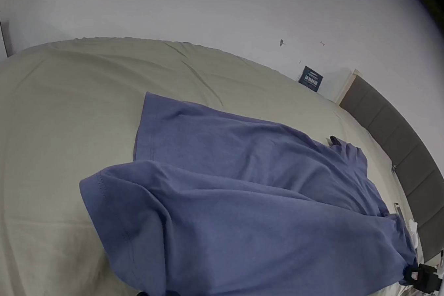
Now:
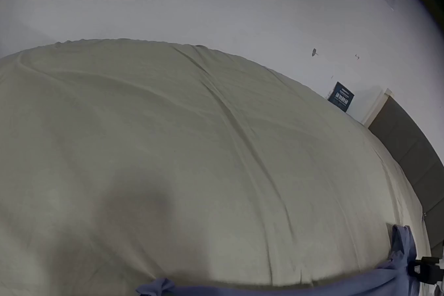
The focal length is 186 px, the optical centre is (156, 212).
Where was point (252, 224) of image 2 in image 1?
[200, 99]
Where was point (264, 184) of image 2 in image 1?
[208, 91]
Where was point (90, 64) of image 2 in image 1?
[112, 51]
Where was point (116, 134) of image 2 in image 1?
[138, 74]
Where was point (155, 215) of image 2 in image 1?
[157, 92]
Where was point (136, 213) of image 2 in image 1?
[149, 91]
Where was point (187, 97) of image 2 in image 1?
[172, 65]
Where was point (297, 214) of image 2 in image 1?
[228, 102]
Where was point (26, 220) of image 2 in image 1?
[101, 93]
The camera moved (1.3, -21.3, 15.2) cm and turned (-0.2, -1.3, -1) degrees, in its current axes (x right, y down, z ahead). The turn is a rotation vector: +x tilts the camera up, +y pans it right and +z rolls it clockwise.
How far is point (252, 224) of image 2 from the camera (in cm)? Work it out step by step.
In image 1: (200, 99)
Lens distortion: too large to triangulate
Estimated depth ≈ 13.6 cm
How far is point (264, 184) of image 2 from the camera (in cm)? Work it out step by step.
In image 1: (208, 91)
Lens distortion: too large to triangulate
Estimated depth ≈ 15.8 cm
